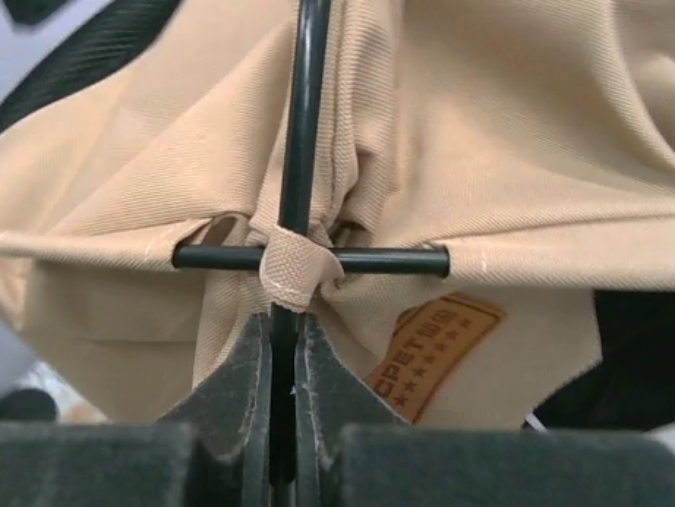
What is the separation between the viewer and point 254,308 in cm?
12.9

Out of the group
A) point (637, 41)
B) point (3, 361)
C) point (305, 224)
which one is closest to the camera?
point (305, 224)

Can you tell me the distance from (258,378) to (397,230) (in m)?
0.053

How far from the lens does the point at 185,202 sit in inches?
5.05

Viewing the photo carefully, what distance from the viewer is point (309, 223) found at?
11.7cm

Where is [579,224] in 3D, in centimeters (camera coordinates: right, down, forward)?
(5.2, -0.6, 12.9)

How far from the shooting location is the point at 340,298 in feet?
0.426

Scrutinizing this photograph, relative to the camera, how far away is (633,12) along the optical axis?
0.133 m

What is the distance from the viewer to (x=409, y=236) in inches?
5.27

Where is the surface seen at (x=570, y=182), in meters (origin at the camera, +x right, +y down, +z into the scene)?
(0.054, -0.016, 0.138)

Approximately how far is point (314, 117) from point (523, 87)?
6.2 cm

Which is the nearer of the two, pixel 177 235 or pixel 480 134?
pixel 177 235

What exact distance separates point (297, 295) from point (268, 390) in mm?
25

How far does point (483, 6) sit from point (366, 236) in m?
0.062

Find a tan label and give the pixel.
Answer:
[437, 356]

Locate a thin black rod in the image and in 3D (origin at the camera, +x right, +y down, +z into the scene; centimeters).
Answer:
[309,73], at (-0.5, -3.4, 10.9)

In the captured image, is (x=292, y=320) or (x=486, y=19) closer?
(x=292, y=320)

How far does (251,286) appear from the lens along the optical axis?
0.418ft

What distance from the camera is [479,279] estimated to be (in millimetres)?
120
